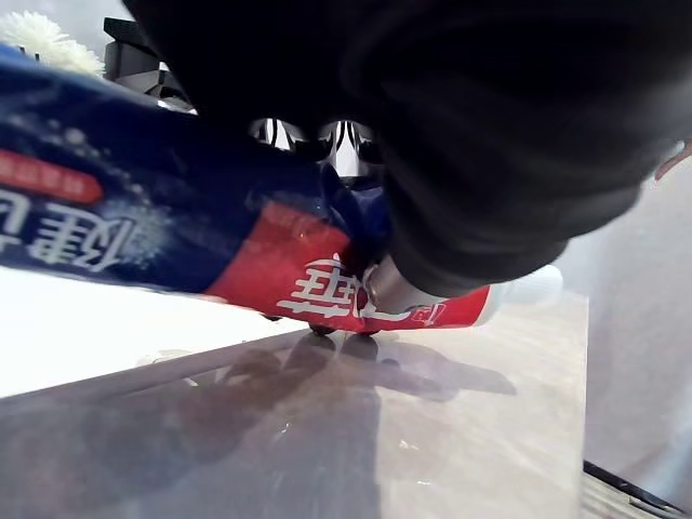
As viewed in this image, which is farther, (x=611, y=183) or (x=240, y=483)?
(x=240, y=483)

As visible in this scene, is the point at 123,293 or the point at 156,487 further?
the point at 123,293

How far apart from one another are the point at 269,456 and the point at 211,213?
0.099 m

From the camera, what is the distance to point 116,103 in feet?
0.232

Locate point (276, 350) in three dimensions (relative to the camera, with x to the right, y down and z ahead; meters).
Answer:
(-0.044, 0.044, 0.177)

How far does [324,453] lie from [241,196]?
11.1 cm

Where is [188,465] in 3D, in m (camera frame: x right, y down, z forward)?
(-0.063, 0.074, 0.122)

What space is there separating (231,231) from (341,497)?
10.6cm

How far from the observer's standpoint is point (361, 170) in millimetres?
130

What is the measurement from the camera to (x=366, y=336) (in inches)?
6.61

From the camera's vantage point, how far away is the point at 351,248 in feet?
0.451

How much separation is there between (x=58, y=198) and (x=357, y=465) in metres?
0.135

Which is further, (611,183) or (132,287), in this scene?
(132,287)

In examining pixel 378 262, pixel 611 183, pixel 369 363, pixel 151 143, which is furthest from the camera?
pixel 369 363

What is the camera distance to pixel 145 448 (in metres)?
0.125

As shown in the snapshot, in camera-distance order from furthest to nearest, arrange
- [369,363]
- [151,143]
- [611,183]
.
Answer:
1. [369,363]
2. [151,143]
3. [611,183]

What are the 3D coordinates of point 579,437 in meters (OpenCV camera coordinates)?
(0.082, 0.061, 0.120)

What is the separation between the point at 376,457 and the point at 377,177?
0.382 feet

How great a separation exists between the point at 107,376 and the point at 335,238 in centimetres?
12.4

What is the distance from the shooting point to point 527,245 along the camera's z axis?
0.061 metres

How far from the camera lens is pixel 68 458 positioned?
11.5cm

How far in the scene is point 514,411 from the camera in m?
0.139

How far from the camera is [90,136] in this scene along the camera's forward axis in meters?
0.080
